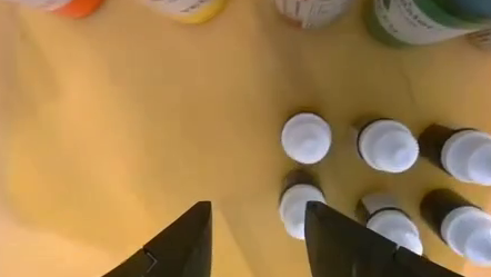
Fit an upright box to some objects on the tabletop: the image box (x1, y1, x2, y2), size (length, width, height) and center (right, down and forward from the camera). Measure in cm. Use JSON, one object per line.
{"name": "small white-capped bottle", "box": [353, 118, 419, 174], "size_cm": [1.7, 1.6, 4.6], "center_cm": [4.9, 0.0, 13.9]}

